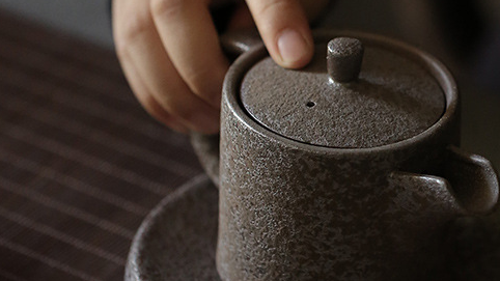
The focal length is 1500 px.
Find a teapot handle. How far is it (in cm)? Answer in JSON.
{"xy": [211, 140], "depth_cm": 57.7}
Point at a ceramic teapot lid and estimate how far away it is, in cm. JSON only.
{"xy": [345, 95], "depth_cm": 51.3}
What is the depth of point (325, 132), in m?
0.501
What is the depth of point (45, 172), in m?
0.644
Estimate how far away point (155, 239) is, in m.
0.569
